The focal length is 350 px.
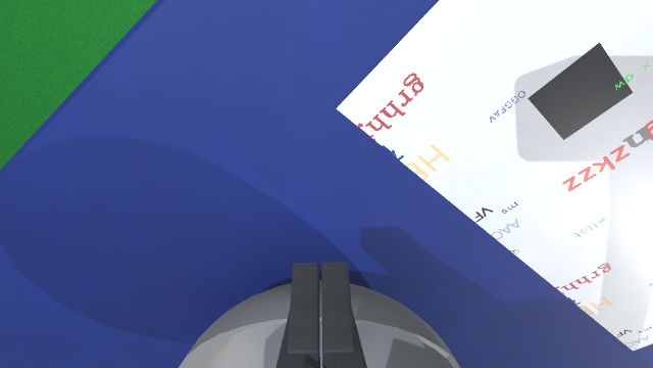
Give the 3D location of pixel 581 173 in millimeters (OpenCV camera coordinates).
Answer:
(121, -5, 167)

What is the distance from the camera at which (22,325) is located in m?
0.249

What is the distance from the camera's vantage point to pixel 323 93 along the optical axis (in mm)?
145

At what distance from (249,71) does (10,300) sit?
0.232 m

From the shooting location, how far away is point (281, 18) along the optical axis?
12.8 cm

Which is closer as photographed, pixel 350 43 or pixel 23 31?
pixel 350 43

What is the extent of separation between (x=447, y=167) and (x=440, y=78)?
0.044m

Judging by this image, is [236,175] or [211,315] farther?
[211,315]

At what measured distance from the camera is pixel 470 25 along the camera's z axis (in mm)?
128

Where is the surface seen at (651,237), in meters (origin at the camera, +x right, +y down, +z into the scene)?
(0.177, 0.029, 0.193)

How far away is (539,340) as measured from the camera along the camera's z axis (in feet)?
0.842

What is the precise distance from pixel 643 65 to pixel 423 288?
0.152 m

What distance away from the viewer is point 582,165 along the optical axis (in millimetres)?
164

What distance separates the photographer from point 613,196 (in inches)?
6.92

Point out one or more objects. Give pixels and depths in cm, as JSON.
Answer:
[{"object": "bowl", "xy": [275, 310], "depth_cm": 16.0}]

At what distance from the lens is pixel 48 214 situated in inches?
7.30

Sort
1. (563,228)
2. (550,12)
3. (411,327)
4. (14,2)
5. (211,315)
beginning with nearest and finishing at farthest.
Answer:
(550,12), (411,327), (563,228), (211,315), (14,2)
